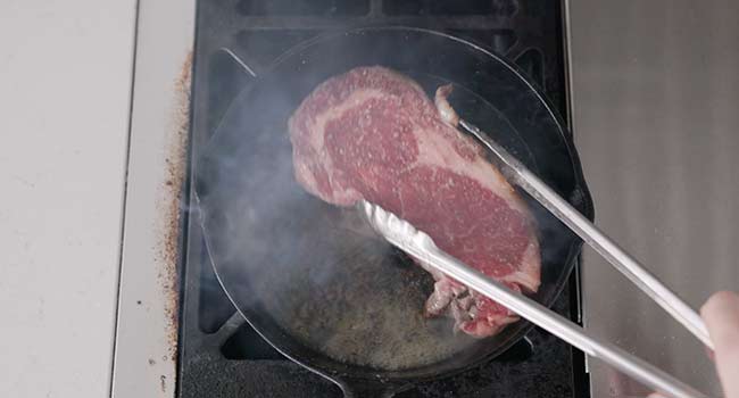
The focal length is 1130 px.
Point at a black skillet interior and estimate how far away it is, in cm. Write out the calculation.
Pixel: (331, 239)
Endpoints: (232, 297), (536, 92)
Size in pixels = √((536 − 232)² + (297 − 92)²) = 367 px
Real size ≈ 27.9 cm
Distance = focal length × real size ÷ size in pixels = 1130 × 27.9 ÷ 367 = 85.9 cm
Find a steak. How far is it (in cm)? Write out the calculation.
Pixel: (418, 182)
Endpoints: (321, 84), (532, 291)
Size in pixels = √((532 − 321)² + (291 − 84)²) = 296 px
Real size ≈ 22.6 cm
Distance = focal length × real size ÷ size in pixels = 1130 × 22.6 ÷ 296 = 86.3 cm
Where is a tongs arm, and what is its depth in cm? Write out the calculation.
Pixel: (594, 235)
Endpoints: (459, 119), (712, 342)
Size in pixels = √((712 − 459)² + (342 − 119)²) = 337 px
Real size ≈ 22.5 cm
Distance = focal length × real size ÷ size in pixels = 1130 × 22.5 ÷ 337 = 75.4 cm
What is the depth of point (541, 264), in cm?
85.1
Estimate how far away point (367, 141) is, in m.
0.87
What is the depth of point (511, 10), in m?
0.92
